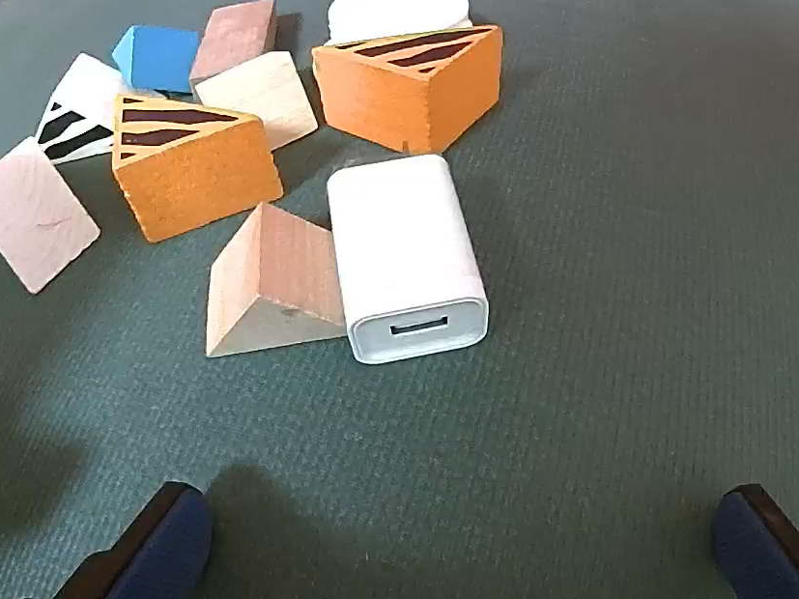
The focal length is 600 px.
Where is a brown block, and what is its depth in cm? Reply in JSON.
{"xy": [413, 94], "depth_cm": 15.4}
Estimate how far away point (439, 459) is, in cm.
11.9
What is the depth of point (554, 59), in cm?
21.1
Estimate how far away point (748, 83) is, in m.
0.21
